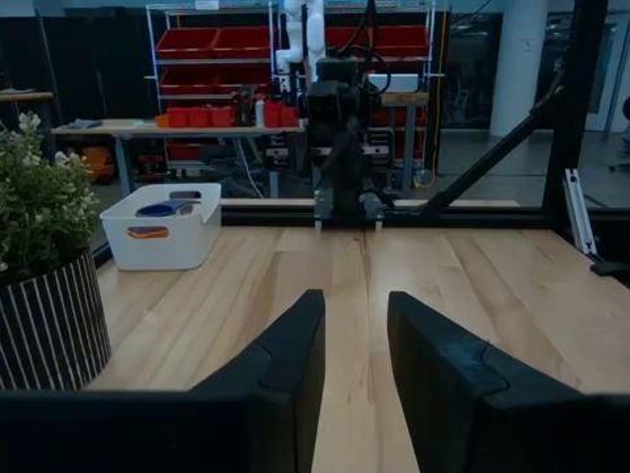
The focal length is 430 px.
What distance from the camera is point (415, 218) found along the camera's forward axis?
0.757 metres

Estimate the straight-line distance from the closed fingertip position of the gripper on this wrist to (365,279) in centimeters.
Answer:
46.7

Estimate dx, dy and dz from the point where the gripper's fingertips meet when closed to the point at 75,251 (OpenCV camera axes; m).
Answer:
(-0.211, -0.008, 0.245)

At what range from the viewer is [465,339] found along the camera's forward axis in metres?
0.078

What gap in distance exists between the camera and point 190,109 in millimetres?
3004

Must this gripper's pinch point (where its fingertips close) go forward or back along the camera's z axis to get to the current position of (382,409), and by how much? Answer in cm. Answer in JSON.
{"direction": "forward", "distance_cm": 23.4}

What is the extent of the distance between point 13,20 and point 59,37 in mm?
366

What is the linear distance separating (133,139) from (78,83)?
2.147 feet

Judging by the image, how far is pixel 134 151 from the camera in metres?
3.839

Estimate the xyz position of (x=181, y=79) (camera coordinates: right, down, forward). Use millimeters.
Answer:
(-1222, -1440, 3935)

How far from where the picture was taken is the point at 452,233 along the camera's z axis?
28.78 inches

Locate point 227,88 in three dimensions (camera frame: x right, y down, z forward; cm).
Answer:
(-79.3, -134.5, 390.1)

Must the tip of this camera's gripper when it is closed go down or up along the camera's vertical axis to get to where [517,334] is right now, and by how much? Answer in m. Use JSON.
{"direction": "down", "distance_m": 0.083}

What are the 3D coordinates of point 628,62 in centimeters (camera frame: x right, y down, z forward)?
(360.4, -200.2, 476.7)

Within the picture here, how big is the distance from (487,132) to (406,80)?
2958mm

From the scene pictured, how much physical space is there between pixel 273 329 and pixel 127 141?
3.667m

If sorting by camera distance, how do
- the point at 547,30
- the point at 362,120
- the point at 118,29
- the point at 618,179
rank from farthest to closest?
the point at 547,30 > the point at 618,179 > the point at 118,29 > the point at 362,120

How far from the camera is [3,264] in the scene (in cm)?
29.9

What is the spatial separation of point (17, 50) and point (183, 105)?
139.7 cm

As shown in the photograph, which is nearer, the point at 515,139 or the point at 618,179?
the point at 515,139

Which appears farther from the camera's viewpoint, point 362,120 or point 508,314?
point 362,120

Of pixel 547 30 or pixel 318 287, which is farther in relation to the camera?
pixel 547 30

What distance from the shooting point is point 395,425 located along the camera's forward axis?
32.8cm

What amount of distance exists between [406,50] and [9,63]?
3.417 metres

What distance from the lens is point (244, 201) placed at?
88.0 centimetres

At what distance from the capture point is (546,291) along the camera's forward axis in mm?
529

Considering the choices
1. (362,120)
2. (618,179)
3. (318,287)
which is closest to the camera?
(318,287)
